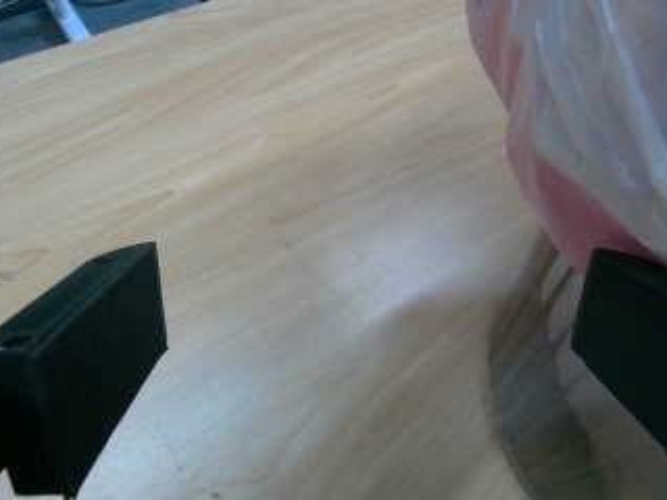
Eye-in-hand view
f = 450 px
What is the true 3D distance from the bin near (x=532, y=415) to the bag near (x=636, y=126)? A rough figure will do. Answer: The distance is about 6 in.
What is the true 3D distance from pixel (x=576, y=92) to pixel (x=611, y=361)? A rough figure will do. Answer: The distance is about 2 in.
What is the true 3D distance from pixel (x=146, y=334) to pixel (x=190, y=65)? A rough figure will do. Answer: The distance is about 12 in.
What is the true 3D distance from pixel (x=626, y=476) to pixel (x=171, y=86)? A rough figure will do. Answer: The distance is about 13 in.
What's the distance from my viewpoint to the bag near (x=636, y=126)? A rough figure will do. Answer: Somewhere near 3 in.
